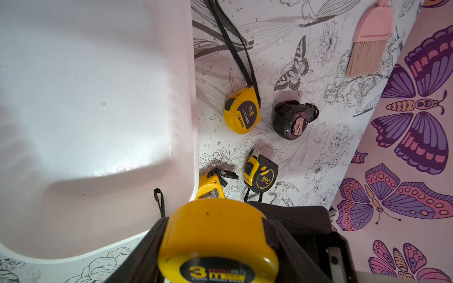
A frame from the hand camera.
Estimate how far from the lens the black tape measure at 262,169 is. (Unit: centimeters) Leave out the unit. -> 26.9
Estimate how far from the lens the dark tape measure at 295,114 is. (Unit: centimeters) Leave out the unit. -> 25.6
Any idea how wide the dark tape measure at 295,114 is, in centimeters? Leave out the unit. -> 6.2
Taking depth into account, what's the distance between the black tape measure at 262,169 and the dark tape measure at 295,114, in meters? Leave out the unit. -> 0.100
